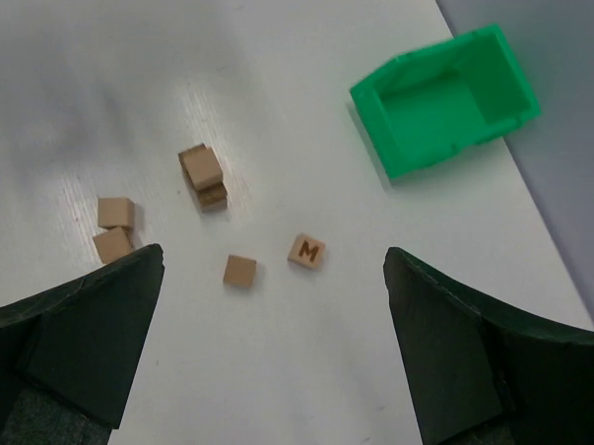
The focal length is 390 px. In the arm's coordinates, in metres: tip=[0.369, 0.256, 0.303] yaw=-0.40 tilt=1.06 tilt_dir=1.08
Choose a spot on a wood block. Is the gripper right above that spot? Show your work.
Wood block: pixel (240, 270)
Going straight down, the gripper lands at: (245, 268)
Gap right in the image ≈ -0.005 m
Gap up in the image ≈ -0.002 m
Image right, in the arm's axes = (cos(yaw), sin(yaw)) = (cos(-0.40), sin(-0.40)) = (0.921, -0.389)
Image up, in the arm's axes = (-sin(yaw), cos(yaw)) = (0.389, 0.921)
Move = gap right × image right + gap up × image up = -0.005 × (0.921, -0.389) + (-0.002) × (0.389, 0.921) = (-0.005, 0.000) m
Target = tip + move = (0.369, 0.256) + (-0.005, 0.000) = (0.364, 0.256) m
Length of the move = √((-0.005)² + 0.000²) = 0.005 m
Lined up (within 0.02 m)? 0.005 < 0.02, so yes
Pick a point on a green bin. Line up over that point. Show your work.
Green bin: pixel (443, 97)
Going straight down, the gripper lands at: (245, 268)
Gap right in the image ≈ 0.252 m
Gap up in the image ≈ 0.220 m
Image right, in the arm's axes = (cos(yaw), sin(yaw)) = (cos(-0.40), sin(-0.40)) = (0.921, -0.389)
Image up, in the arm's axes = (-sin(yaw), cos(yaw)) = (0.389, 0.921)
Move = gap right × image right + gap up × image up = 0.252 × (0.921, -0.389) + 0.220 × (0.389, 0.921) = (0.318, 0.105) m
Target = tip + move = (0.369, 0.256) + (0.318, 0.105) = (0.687, 0.361) m
Length of the move = √(0.318² + 0.105²) = 0.335 m
Already lined up (within 0.02 m)? 0.335 ≥ 0.02, so no
